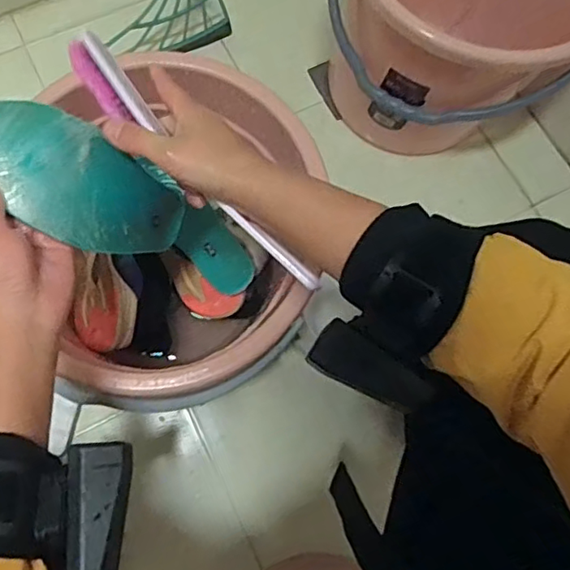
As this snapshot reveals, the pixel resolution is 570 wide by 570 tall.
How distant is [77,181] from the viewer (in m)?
0.37

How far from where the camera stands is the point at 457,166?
33.31 inches

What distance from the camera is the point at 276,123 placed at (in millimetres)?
551

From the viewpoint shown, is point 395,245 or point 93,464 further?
point 395,245

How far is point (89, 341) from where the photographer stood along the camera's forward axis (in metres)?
0.61

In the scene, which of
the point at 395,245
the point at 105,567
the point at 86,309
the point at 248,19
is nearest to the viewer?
the point at 105,567

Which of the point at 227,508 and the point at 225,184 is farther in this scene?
the point at 227,508

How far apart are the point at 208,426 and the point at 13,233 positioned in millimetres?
501

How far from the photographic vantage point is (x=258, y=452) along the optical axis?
2.522 feet

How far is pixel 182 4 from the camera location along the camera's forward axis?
2.566ft

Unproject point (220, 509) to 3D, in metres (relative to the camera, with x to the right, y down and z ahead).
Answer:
(-0.086, 0.281, 0.751)

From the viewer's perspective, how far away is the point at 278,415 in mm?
774

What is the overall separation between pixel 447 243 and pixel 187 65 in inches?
13.46

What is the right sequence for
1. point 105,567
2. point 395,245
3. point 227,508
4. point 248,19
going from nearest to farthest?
1. point 105,567
2. point 395,245
3. point 227,508
4. point 248,19

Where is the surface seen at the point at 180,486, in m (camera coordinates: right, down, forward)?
(-0.138, 0.256, 0.753)

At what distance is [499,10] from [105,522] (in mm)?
742

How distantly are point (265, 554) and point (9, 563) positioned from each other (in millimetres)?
516

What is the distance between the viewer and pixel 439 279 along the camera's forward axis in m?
0.32

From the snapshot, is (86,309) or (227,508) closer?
(86,309)

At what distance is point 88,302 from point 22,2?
0.54 metres

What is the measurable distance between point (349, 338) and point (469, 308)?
0.07m

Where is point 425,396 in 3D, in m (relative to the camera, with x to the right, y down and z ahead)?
(0.077, 0.061, 0.341)

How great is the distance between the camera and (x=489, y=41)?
2.502ft
